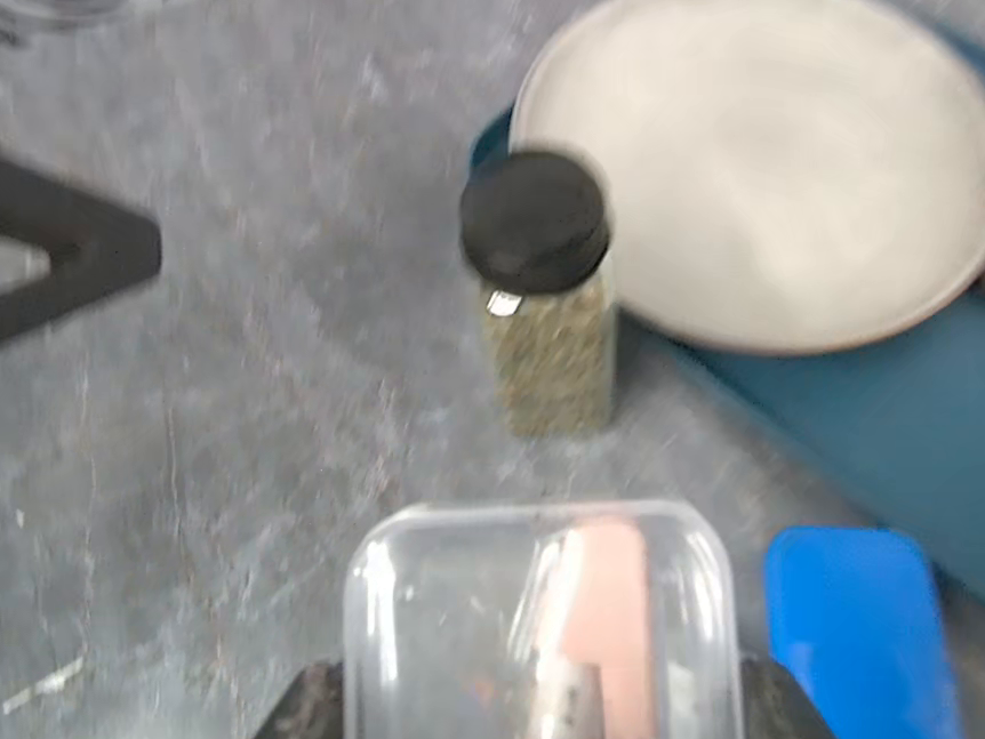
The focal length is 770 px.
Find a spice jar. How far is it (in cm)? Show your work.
Pixel: (533, 200)
Endpoints: (478, 297), (610, 286)
Span in the image = √((610 − 478)² + (297 − 286)²) = 132 px
True span ≈ 3.8 cm
Depth = focal length × true span ÷ span in the image = 770 × 3.8 ÷ 132 = 22.2 cm
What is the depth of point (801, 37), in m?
0.369
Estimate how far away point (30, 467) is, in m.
0.291
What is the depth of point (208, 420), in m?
0.298
